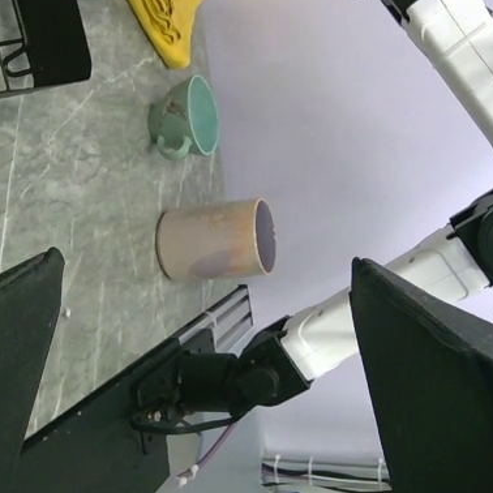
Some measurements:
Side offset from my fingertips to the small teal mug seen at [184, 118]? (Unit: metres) 0.042 to the left
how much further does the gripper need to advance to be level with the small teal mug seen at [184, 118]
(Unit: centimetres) 33.8
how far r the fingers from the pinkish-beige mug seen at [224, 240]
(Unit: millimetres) 389
